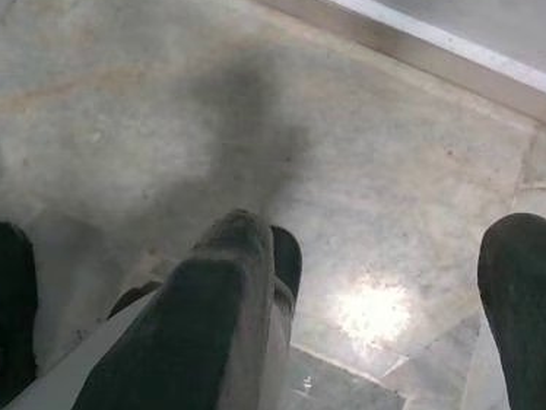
I want to know how far point x=397, y=113 is from the camera. I need it in centimetres.
Answer:
62.1 cm
Could you estimate how far point x=28, y=234 is from the camera (centimetres)?
Answer:
65.3 cm
Is point x=140, y=113 less than 100 cm away from where the picture was taken?
Answer:
yes
Give me the depth of point x=273, y=142. I need it in centimetres.
Answer:
63.3 cm
Give me the depth of point x=40, y=172. I need it in centimetres.
Answer:
65.1 cm
How far do you reckon point x=367, y=399 is from point x=399, y=235 (centimetres)?
Answer:
17.5 cm
Estimate the real-world distance between point x=140, y=113 and point x=397, y=113. I need it in centimetres.
Answer:
27.3 cm
